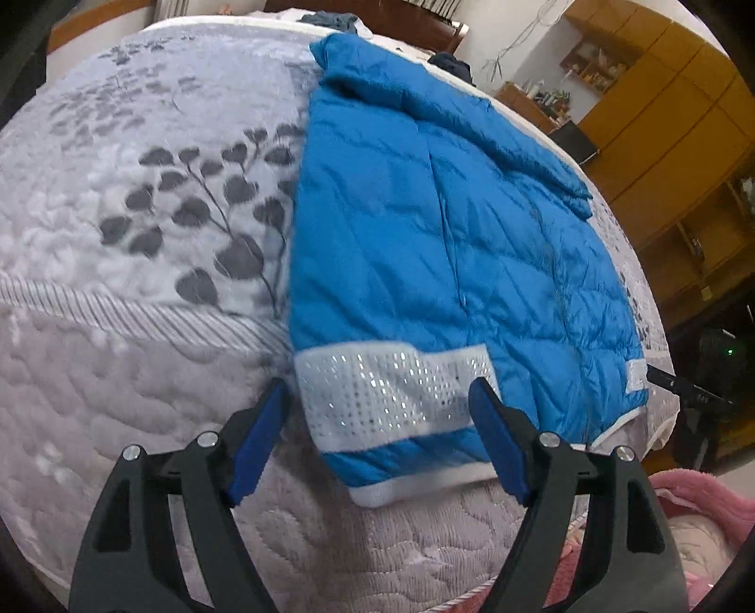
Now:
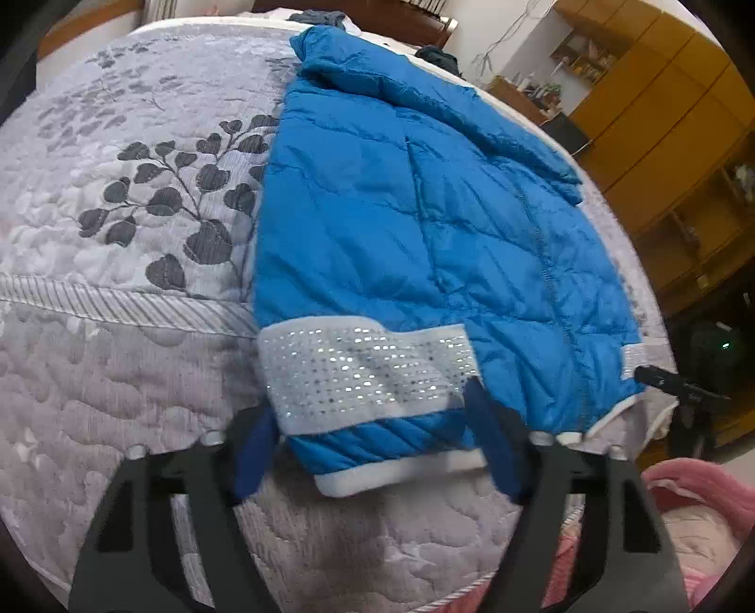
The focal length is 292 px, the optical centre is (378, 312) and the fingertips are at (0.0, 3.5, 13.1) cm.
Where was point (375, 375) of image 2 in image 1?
[410, 397]
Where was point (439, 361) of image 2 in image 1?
[464, 381]
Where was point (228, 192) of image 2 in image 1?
[257, 205]
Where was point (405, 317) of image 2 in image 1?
[434, 339]
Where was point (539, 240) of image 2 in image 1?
[552, 258]
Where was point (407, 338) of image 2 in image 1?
[437, 360]
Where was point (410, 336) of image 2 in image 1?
[440, 358]
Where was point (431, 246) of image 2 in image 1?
[456, 267]
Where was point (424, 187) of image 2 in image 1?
[448, 208]
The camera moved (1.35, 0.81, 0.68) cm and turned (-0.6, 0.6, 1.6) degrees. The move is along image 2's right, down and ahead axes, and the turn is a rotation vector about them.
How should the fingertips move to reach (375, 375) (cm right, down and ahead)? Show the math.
Same point in image 1: (410, 397)
Lens distortion: small
Corrected for the turn = (410, 397) rotated by (0.6, -0.6, -1.6) degrees = (409, 393)
Parallax in x = 409 - 375 = 34 px
Pixels from centre = 409 - 378 = 31 px
Depth = (focal length * move right - pixels from centre * move ahead) / parallax = (292 * 1.35 - 31 * 0.68) / 34 = (394.2 - 21.08) / 34 = 373.12 / 34 = 11.0 cm
Right of the camera = (x - centre x) * depth / focal length = (375 - 378) * 11.0 / 292 = -0.1 cm
Down from the camera = (y - centre y) * depth / focal length = (375 - 312) * 11.0 / 292 = 2.4 cm
From the fingertips = (right, down, depth) - fingertips = (-0.1, 2.4, 11.0) - (0.0, 3.5, 13.1) = (-0.1, -1.1, -2.1) cm
If I closed now, would that point be between the fingertips? maybe
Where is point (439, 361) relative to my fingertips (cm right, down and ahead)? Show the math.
Same point in image 1: (464, 381)
Lens distortion: too large to triangulate
Depth by eye ≈ 11.7 cm
Right of the camera = (x - centre x) * depth / focal length = (439 - 378) * 11.7 / 292 = 2.4 cm
Down from the camera = (y - centre y) * depth / focal length = (361 - 312) * 11.7 / 292 = 2.0 cm
From the fingertips = (right, down, depth) - fingertips = (2.4, 2.0, 11.7) - (0.0, 3.5, 13.1) = (2.4, -1.5, -1.4) cm
If I closed now, would that point be between the fingertips? maybe
